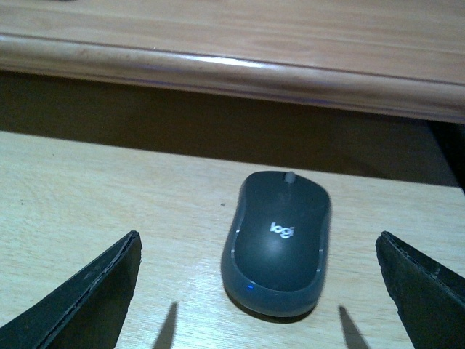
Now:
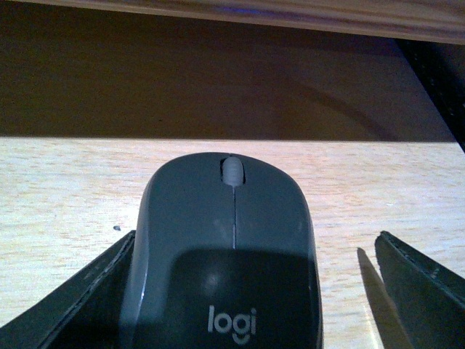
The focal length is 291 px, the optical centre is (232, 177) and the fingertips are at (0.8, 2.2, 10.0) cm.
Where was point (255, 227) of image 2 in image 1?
[299, 199]
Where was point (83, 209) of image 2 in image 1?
[206, 193]
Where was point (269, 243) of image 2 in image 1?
[305, 206]
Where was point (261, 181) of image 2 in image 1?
[304, 184]
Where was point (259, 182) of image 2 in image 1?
[303, 184]
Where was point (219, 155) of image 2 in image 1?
[284, 172]
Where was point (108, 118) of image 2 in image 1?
[224, 149]
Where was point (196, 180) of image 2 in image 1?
[270, 179]
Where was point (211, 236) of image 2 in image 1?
[275, 199]
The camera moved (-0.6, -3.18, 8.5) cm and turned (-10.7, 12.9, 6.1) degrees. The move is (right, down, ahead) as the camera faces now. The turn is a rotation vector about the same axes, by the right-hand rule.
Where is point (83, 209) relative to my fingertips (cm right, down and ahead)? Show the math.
In image 1: (206, 193)
Lens distortion: small
Without the rotation = (206, 193) rotated by (10.7, -12.9, -6.1) degrees = (136, 144)
Parallax in y = 144 - 209 = -65 px
Pixels from centre = 144 - 177 = -33 px
Depth = (focal length × move down - pixels from centre × move ahead) / parallax = (291 × (-3.18) - (-33) × 8.5) / (-65) = (-925.38 - (-280.5)) / (-65) = -644.88 / (-65) = 9.9 cm
Right of the camera = (x - centre x) × depth / focal length = (83 - 232) × 9.9 / 291 = -5.1 cm
Down from the camera = (y - centre y) × depth / focal length = (209 - 177) × 9.9 / 291 = 1.1 cm
From the fingertips = (right, down, depth) - fingertips = (-5.1, 1.1, 9.9) - (0.8, 2.2, 10.0) = (-5.9, -1.1, -0.1) cm
Between the fingers? no
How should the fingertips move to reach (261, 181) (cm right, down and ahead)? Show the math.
In image 1: (304, 184)
Lens distortion: small
Without the rotation = (304, 184) rotated by (10.7, -12.9, -6.1) degrees = (235, 126)
Parallax in y = 126 - 181 = -55 px
Pixels from centre = 126 - 177 = -51 px
Depth = (focal length × move down - pixels from centre × move ahead) / parallax = (291 × (-3.18) - (-51) × 8.5) / (-55) = (-925.38 - (-433.5)) / (-55) = -491.88 / (-55) = 8.9 cm
Right of the camera = (x - centre x) × depth / focal length = (261 - 232) × 8.9 / 291 = 0.9 cm
Down from the camera = (y - centre y) × depth / focal length = (181 - 177) × 8.9 / 291 = 0.1 cm
From the fingertips = (right, down, depth) - fingertips = (0.9, 0.1, 8.9) - (0.8, 2.2, 10.0) = (0.1, -2.1, -1.1) cm
Between the fingers? no
